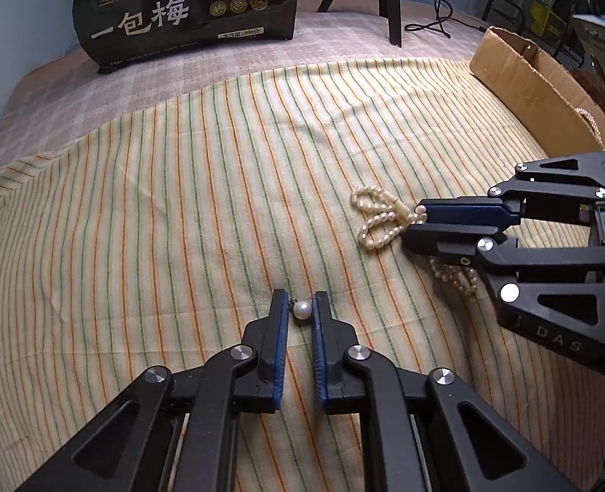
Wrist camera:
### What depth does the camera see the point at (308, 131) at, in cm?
Looks like 16.3 centimetres.

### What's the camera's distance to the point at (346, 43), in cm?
Maybe 22.7 centimetres.

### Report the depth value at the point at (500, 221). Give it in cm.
Roughly 11.1 centimetres from the viewpoint.

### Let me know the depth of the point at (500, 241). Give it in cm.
I'd estimate 9.8 centimetres.

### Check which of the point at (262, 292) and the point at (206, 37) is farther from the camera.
The point at (206, 37) is further away.

